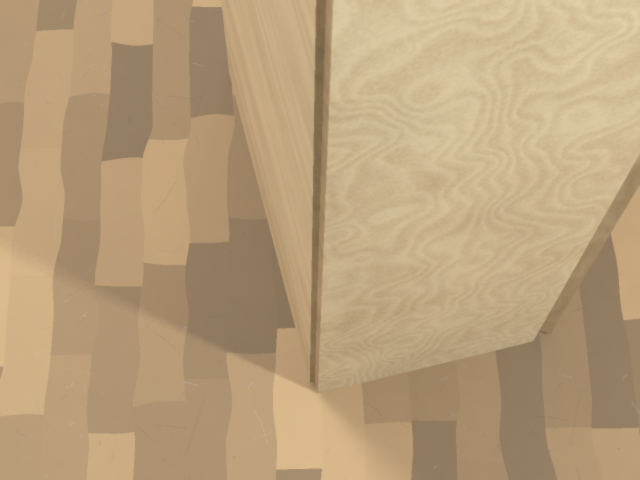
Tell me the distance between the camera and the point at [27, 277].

31.4 inches

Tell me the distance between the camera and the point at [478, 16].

15.4 inches

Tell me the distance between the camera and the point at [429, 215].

21.2 inches

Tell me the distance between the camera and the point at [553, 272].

26.0 inches

